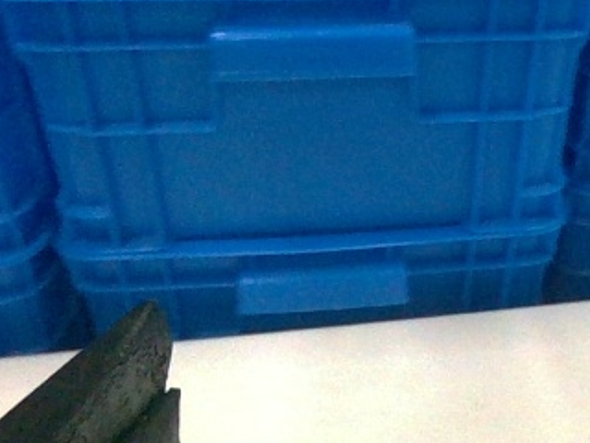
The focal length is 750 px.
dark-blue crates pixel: (310, 107)
